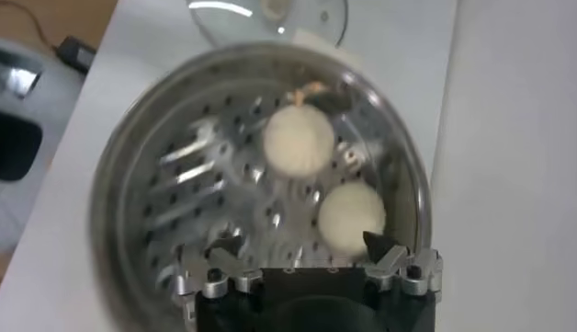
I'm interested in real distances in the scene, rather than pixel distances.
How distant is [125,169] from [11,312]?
0.904 feet

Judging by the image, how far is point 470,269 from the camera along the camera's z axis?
18.13 inches

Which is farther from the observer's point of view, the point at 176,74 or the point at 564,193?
the point at 564,193

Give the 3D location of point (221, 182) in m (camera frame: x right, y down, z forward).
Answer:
(-0.069, 0.017, 0.315)

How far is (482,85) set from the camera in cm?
54.3

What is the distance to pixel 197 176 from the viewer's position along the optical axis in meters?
0.31

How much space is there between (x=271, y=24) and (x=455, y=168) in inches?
16.32

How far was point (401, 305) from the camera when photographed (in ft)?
0.45

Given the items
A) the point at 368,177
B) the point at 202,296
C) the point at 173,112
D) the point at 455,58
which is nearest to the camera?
the point at 202,296

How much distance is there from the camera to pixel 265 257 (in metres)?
0.31

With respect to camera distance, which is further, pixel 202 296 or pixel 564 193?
pixel 564 193

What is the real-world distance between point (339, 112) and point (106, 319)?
0.40 metres

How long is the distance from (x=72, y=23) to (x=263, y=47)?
3.979 feet

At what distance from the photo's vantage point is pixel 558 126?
40.7cm

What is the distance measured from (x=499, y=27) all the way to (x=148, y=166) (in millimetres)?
633

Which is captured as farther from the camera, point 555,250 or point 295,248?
point 555,250

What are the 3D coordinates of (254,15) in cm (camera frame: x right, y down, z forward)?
(-5.7, -25.4, 51.3)

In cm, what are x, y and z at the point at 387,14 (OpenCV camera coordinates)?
(19.4, -29.7, 59.4)

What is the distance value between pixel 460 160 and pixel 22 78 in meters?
1.11

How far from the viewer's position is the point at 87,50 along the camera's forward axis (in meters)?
1.08

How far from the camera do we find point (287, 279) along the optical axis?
0.15m

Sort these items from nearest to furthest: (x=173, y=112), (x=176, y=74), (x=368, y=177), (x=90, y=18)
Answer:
1. (x=176, y=74)
2. (x=173, y=112)
3. (x=368, y=177)
4. (x=90, y=18)

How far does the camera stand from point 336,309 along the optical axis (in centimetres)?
12.9
